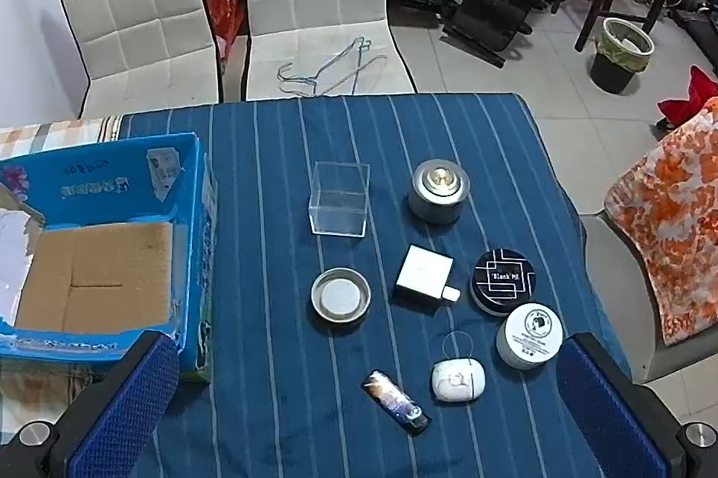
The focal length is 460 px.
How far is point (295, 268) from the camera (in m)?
0.527
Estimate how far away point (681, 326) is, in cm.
69.5
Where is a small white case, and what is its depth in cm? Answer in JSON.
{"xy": [458, 380], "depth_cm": 44.2}
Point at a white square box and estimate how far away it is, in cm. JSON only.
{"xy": [422, 279], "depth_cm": 49.8}
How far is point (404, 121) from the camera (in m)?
0.653
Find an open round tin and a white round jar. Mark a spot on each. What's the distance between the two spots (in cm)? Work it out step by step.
Open round tin: pixel (340, 294), depth ≈ 49.2 cm
White round jar: pixel (531, 333), depth ≈ 45.4 cm
Difference in the image plane ≈ 20.9 cm
Depth difference = 49.2 − 45.4 = 3.8 cm
Straight-line distance = √(difference in the image plane² + depth difference²) = √(20.9² + 3.8²) = 21.2 cm
